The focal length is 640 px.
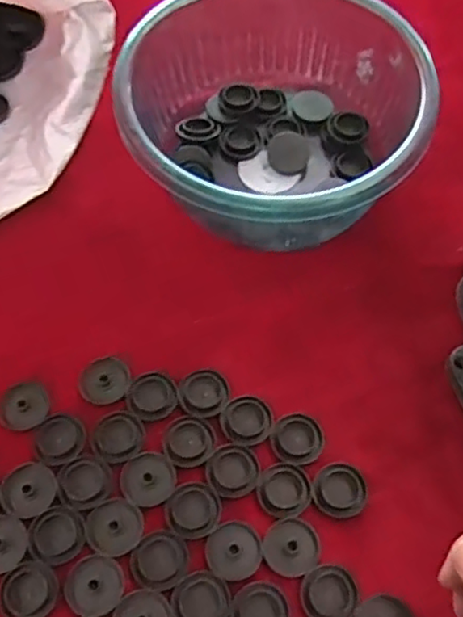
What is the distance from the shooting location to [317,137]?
52.4 cm

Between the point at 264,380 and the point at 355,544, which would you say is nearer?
the point at 355,544

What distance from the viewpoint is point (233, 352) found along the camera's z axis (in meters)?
0.444

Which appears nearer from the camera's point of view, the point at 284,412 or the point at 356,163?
the point at 284,412

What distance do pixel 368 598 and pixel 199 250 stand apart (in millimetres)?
264

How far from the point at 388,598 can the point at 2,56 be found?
0.517m

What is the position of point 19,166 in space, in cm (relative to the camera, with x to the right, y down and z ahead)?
(-16.2, -10.8, 50.6)

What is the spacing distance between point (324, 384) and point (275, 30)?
285 mm

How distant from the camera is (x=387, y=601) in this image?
35.4cm

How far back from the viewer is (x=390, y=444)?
40.3 centimetres

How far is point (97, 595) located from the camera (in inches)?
14.16

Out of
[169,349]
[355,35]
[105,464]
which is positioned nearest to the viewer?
[105,464]

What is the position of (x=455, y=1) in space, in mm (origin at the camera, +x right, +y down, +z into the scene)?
(218, -298, 631)

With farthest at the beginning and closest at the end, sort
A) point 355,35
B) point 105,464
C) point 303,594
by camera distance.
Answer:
point 355,35, point 105,464, point 303,594

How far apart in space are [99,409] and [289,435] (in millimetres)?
124

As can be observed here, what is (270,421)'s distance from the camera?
0.407 metres

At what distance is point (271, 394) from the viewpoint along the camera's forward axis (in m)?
0.426

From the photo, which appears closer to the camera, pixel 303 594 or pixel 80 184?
pixel 303 594

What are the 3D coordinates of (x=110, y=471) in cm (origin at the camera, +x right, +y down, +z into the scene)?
(-7.5, 10.1, 39.5)

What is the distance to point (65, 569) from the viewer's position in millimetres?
369

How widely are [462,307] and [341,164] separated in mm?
148

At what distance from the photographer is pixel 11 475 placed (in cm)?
39.5

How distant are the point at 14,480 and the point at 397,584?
0.779 feet
